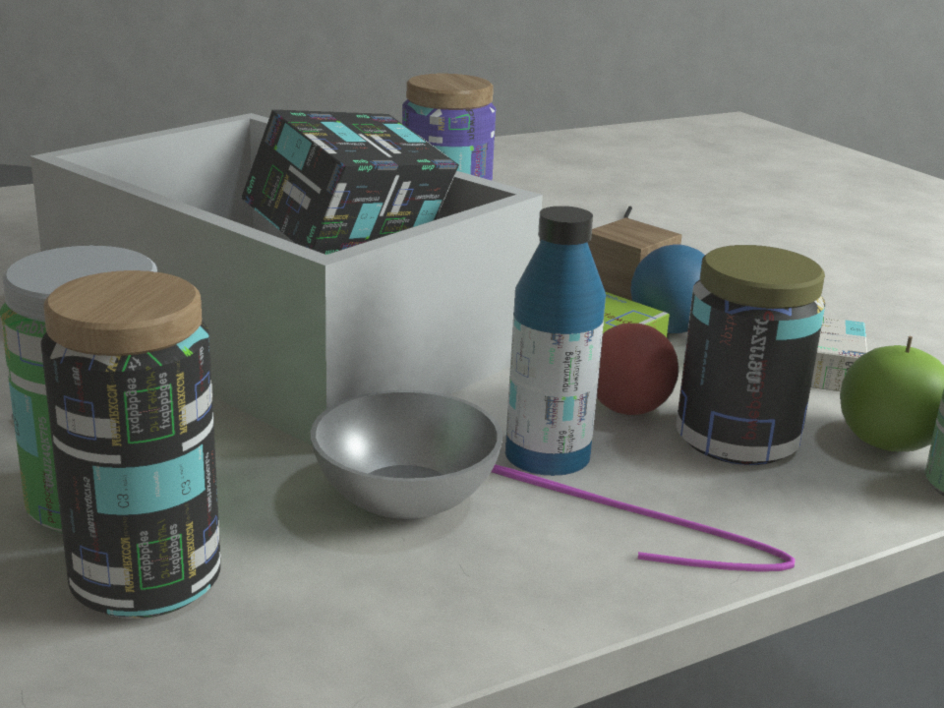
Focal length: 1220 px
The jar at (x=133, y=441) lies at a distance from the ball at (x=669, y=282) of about 46 cm.
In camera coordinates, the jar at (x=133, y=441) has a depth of 53 cm.
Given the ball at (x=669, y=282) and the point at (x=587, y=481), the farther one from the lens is the ball at (x=669, y=282).
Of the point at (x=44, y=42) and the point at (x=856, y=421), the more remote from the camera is the point at (x=44, y=42).
